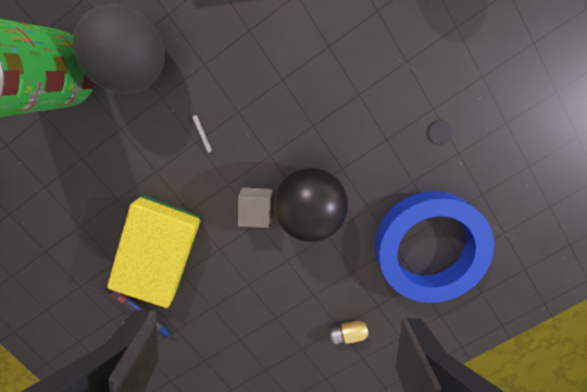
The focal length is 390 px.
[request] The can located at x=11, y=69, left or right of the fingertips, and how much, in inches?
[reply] Close to 7 in to the left.
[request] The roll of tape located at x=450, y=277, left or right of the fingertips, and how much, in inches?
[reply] Close to 7 in to the right.
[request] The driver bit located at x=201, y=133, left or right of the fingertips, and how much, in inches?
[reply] Close to 3 in to the left.
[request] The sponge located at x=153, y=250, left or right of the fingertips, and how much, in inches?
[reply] Close to 5 in to the left.
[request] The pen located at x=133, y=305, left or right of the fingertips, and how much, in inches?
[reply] Close to 6 in to the left.
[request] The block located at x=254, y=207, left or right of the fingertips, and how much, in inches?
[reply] Close to 1 in to the left.
